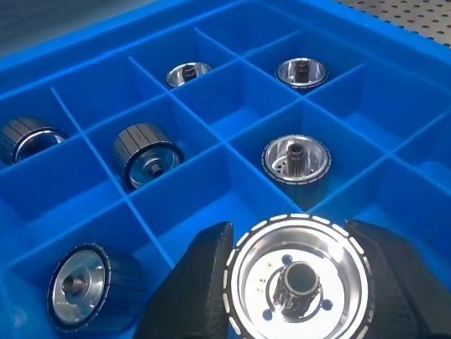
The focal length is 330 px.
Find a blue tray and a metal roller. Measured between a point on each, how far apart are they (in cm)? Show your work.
Blue tray: pixel (432, 182), depth ≈ 13.5 cm
Metal roller: pixel (97, 285), depth ≈ 13.1 cm
Difference in the image plane ≈ 14.4 cm
Depth difference = 13.5 − 13.1 = 0.4 cm
Straight-line distance = √(difference in the image plane² + depth difference²) = √(14.4² + 0.4²) = 14.4 cm
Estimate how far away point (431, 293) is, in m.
0.069
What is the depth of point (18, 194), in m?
0.167
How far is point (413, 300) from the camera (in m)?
0.067
